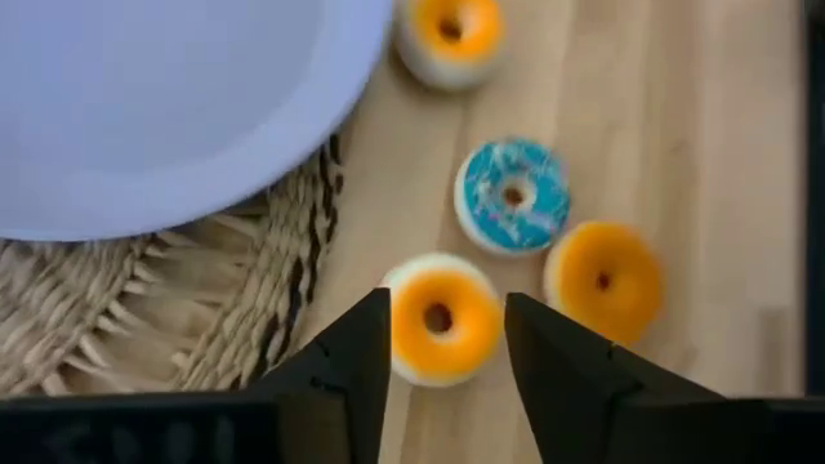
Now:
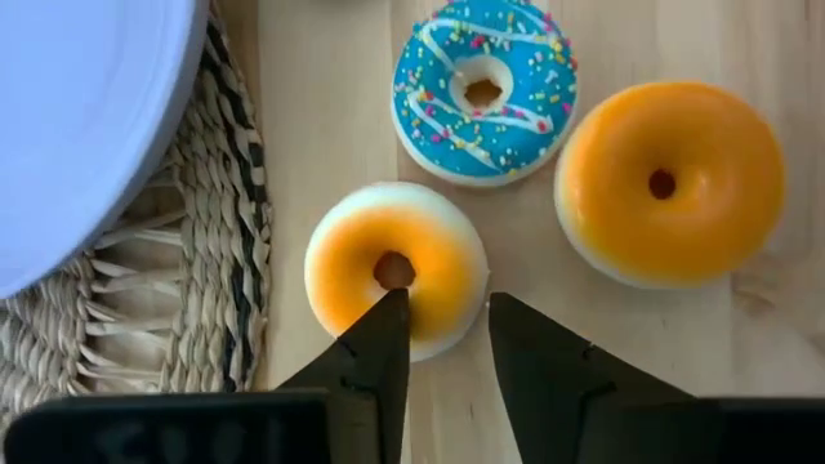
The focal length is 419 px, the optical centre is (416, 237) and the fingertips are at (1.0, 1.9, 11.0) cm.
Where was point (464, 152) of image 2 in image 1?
[504, 231]
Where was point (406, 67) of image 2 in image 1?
[479, 167]
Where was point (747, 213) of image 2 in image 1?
[643, 308]
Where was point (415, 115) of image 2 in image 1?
[480, 199]
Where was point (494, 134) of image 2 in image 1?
[523, 224]
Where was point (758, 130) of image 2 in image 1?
[650, 261]
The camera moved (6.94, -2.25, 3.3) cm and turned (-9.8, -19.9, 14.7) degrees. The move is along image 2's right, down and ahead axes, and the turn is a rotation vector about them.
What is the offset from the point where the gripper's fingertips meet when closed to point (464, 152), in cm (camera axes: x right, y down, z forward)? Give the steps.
Match in image 1: (504, 231)
Lens distortion: small
Corrected for the turn = (504, 231) rotated by (9.8, 19.9, -14.7) degrees = (663, 105)
Disparity in x = 663 − 464 = 199 px
Pixels from centre = 663 − 416 = 247 px
Depth = (focal length × move right − pixels from centre × move ahead) / disparity = (419 × 6.94 − 247 × 3.3) / 199 = (2907.86 − 815.1) / 199 = 2092.76 / 199 = 10.5 cm
Right of the camera = (x − centre x) × depth / focal length = (464 − 416) × 10.5 / 419 = 1.2 cm
Down from the camera = (y − centre y) × depth / focal length = (152 − 237) × 10.5 / 419 = -2.1 cm
Offset = (right, down, depth) − fingertips = (1.2, -2.1, 10.5) − (1.0, 1.9, 11.0) = (0.2, -4.0, -0.5) cm
Between the fingers? no
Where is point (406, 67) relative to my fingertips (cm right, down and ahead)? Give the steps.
Match in image 1: (479, 167)
Lens distortion: small
Corrected for the turn = (479, 167) rotated by (9.8, 19.9, -14.7) degrees = (614, 40)
Disparity in x = 614 − 406 = 208 px
Pixels from centre = 614 − 416 = 198 px
Depth = (focal length × move right − pixels from centre × move ahead) / disparity = (419 × 6.94 − 198 × 3.3) / 208 = (2907.86 − 653.4) / 208 = 2254.46 / 208 = 10.8 cm
Right of the camera = (x − centre x) × depth / focal length = (406 − 416) × 10.8 / 419 = -0.3 cm
Down from the camera = (y − centre y) × depth / focal length = (67 − 237) × 10.8 / 419 = -4.4 cm
Offset = (right, down, depth) − fingertips = (-0.3, -4.4, 10.8) − (1.0, 1.9, 11.0) = (-1.3, -6.3, -0.2) cm
Between the fingers? no
